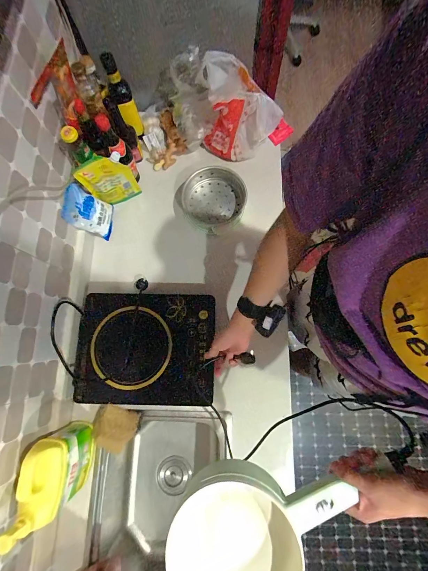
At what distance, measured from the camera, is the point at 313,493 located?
0.38 meters

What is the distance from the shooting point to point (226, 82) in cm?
69.3

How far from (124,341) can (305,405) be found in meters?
1.05

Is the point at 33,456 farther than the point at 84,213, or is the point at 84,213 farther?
the point at 84,213

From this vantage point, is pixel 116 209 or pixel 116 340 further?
pixel 116 209

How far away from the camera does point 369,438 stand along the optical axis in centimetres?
129.4

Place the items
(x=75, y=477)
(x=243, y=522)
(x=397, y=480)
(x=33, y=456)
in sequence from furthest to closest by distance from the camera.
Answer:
(x=75, y=477), (x=33, y=456), (x=243, y=522), (x=397, y=480)

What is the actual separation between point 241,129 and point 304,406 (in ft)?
4.11

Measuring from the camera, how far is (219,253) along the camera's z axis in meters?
0.77

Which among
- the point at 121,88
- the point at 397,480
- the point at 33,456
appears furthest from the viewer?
the point at 121,88

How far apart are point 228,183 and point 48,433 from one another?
0.82 metres

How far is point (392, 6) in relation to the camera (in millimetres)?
1513

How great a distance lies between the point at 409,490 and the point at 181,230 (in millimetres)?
739

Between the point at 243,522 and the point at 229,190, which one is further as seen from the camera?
the point at 229,190

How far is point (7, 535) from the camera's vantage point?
434 mm

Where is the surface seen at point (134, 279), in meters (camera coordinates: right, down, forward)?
(-0.236, -0.017, 0.780)

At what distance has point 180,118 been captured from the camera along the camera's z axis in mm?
761

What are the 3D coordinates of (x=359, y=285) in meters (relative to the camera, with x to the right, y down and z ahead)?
(0.193, 0.000, 0.353)

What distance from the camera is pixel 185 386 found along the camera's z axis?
25.71 inches

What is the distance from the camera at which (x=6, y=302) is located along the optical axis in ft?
1.64

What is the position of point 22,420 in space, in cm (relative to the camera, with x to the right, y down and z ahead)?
(-39.3, 27.8, 54.4)

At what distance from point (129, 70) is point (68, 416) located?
0.96m

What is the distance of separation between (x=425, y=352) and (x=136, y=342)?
0.59m
